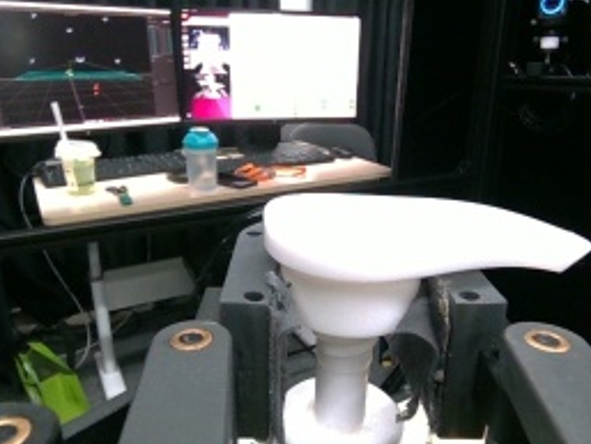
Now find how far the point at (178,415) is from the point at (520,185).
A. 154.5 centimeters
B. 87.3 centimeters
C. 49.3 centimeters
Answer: A
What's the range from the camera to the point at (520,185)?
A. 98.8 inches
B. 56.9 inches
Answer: B
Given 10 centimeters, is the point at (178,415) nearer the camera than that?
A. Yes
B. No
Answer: A
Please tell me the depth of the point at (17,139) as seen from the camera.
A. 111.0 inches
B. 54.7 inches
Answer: B
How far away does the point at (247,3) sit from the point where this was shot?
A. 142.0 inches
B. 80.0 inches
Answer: B
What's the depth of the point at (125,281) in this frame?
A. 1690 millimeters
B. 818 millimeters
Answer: A
